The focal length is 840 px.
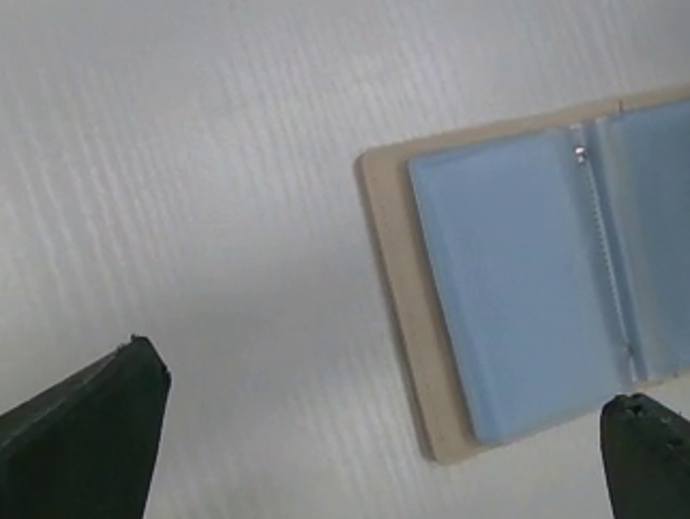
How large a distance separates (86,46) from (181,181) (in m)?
0.045

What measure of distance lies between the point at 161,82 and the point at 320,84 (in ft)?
0.158

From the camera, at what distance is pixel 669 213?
303 millimetres

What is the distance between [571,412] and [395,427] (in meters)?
0.065

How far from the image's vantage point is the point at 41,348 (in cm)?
23.8

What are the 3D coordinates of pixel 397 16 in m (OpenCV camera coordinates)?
(0.018, -0.079, 0.277)

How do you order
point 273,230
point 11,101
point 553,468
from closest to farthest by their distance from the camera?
point 11,101 → point 273,230 → point 553,468

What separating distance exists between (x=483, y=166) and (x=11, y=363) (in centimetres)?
15.7

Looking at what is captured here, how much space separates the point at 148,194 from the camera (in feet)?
0.819

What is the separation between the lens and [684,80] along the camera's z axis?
313 millimetres

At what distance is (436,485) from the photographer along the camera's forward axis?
27.3 cm

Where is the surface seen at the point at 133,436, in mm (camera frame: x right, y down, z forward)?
(-35, 30, 142)

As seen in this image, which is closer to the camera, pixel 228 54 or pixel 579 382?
pixel 228 54

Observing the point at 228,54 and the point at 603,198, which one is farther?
the point at 603,198

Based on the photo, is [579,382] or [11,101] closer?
[11,101]

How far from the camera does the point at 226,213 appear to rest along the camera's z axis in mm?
256

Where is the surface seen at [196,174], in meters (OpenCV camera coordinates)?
(-0.043, -0.025, 0.254)

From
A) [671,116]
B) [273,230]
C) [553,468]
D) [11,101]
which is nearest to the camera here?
[11,101]

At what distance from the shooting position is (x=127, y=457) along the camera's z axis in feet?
0.451

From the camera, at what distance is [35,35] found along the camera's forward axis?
242 millimetres

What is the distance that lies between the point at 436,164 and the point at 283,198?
0.170 ft

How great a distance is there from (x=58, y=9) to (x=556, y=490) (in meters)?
0.219

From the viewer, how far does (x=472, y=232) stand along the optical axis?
27.8 centimetres
